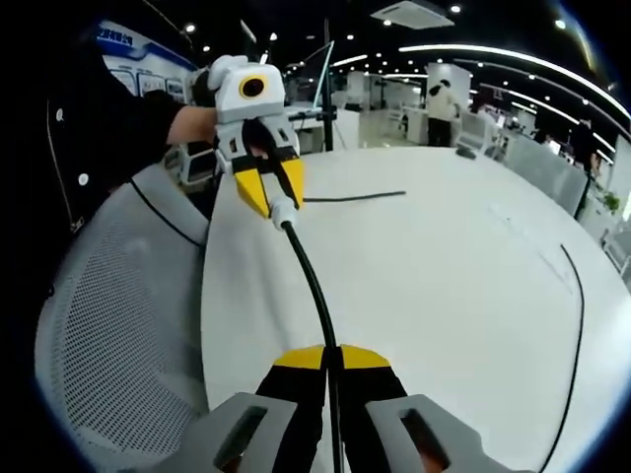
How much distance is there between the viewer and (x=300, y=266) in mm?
265

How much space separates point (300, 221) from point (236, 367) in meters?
0.243

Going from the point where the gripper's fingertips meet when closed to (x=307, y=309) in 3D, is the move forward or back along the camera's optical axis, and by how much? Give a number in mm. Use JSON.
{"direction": "forward", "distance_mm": 90}

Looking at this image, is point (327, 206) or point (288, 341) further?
point (327, 206)

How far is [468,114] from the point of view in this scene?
1.791 metres

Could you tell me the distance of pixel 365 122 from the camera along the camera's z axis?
14.609 ft

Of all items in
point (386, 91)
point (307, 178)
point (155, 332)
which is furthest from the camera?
point (386, 91)

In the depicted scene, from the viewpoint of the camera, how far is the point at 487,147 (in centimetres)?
178.5

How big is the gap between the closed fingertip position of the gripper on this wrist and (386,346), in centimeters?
8.6

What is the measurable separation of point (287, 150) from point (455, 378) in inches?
11.22

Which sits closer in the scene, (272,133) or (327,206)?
(272,133)

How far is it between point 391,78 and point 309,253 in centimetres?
619.9

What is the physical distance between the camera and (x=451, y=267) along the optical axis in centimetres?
24.7

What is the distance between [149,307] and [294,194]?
0.208 meters

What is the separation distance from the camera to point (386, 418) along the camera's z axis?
0.043 meters

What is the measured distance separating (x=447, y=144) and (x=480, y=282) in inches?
134.98

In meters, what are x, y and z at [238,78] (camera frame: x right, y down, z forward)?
(-0.086, -0.169, 0.148)

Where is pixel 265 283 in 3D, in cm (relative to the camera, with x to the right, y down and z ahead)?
(-7.0, 4.8, 24.6)

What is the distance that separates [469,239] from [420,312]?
0.184 m

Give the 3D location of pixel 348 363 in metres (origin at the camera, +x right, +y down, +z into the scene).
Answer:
(0.011, 0.054, 0.083)

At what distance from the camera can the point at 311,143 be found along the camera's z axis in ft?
7.668

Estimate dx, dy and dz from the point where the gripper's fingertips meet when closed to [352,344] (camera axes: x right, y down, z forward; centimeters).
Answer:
(2.4, 3.4, 5.7)

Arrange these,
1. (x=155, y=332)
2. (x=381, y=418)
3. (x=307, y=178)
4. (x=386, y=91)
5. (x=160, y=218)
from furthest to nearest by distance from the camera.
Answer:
(x=386, y=91) → (x=307, y=178) → (x=160, y=218) → (x=155, y=332) → (x=381, y=418)

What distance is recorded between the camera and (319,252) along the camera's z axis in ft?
0.930

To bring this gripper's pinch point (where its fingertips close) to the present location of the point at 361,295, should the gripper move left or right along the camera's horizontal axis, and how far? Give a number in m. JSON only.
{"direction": "right", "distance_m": 0.039}

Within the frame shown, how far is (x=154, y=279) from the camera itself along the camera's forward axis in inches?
7.64

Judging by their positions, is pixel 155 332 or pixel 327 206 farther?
pixel 327 206
